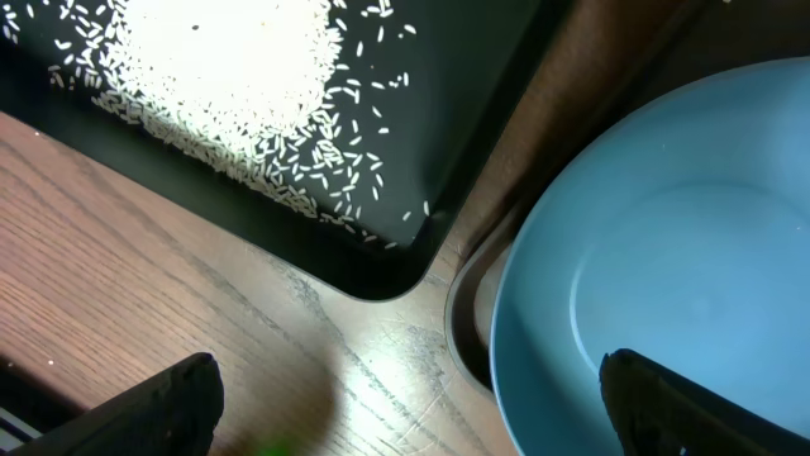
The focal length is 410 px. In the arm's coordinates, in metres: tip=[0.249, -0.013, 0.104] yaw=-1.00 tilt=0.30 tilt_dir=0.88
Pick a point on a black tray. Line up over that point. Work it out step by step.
Black tray: pixel (471, 56)
Where the gripper would land: (423, 277)
Gap right in the picture ≈ 0.019 m
Gap up in the picture ≈ 0.094 m
Picture right, in the arm's axes = (cos(yaw), sin(yaw)) = (cos(-1.00), sin(-1.00)) = (0.540, -0.841)
Picture up, in the arm's axes = (-sin(yaw), cos(yaw)) = (0.841, 0.540)
Move = gap right × picture right + gap up × picture up = 0.019 × (0.540, -0.841) + 0.094 × (0.841, 0.540) = (0.089, 0.035) m
Target = tip + move = (0.249, -0.013) + (0.089, 0.035) = (0.338, 0.022) m
Distance to move = √(0.089² + 0.035²) = 0.096 m
Lined up to begin with (within 0.02 m)? 0.096 ≥ 0.02, so no
